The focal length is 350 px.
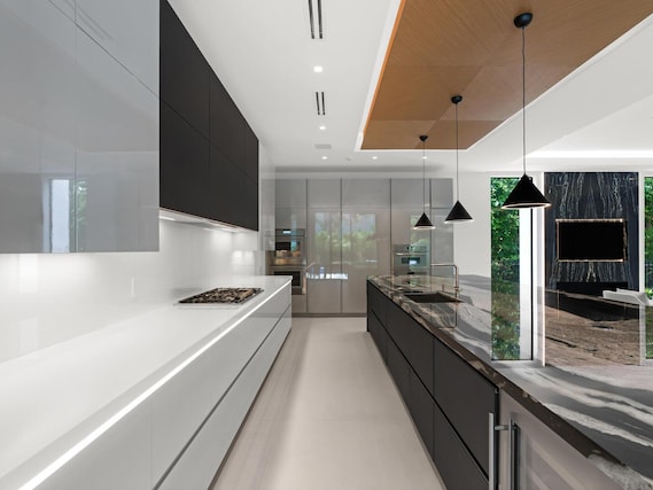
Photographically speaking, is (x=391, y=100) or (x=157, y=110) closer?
(x=157, y=110)

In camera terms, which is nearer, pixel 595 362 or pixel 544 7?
pixel 595 362

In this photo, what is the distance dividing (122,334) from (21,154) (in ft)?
3.56

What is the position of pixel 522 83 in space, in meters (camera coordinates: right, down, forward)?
(1.60, -1.32, 2.89)

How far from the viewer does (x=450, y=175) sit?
6816mm

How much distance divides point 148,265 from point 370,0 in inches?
84.0

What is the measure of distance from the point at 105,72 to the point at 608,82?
11.9 ft

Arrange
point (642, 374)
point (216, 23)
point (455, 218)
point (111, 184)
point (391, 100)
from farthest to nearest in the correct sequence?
point (455, 218) → point (391, 100) → point (216, 23) → point (111, 184) → point (642, 374)

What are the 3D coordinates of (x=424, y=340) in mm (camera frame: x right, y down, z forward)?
(564, 551, 2046)

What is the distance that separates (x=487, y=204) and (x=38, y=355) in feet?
23.2

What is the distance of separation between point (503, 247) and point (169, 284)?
641 centimetres

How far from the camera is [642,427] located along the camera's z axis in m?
0.73

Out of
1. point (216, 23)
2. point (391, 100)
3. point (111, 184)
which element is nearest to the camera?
point (111, 184)

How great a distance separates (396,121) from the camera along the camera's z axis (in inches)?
145

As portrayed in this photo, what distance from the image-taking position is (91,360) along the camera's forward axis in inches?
52.9

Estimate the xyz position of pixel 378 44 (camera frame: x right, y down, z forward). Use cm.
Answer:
(36, -141, 249)

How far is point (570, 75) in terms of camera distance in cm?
286

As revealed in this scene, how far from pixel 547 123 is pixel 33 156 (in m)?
4.58

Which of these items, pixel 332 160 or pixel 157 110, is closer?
pixel 157 110

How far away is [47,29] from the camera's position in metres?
1.08

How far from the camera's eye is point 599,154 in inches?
237

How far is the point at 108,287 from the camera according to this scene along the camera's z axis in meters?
1.93

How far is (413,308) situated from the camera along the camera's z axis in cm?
229
